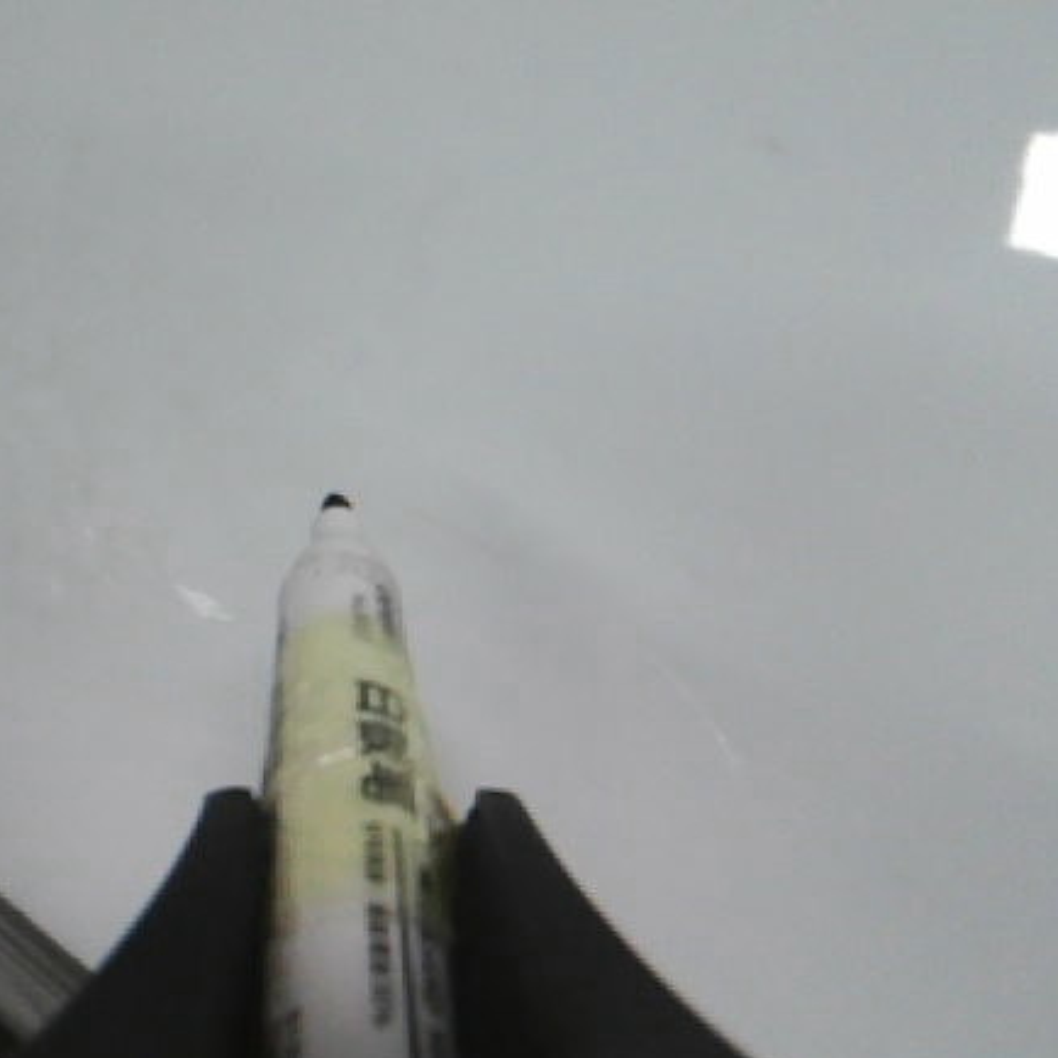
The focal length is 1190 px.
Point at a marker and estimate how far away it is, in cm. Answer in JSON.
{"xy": [359, 1042], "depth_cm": 8.5}
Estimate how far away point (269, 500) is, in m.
0.252
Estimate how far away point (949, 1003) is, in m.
0.186
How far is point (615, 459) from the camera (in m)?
0.222
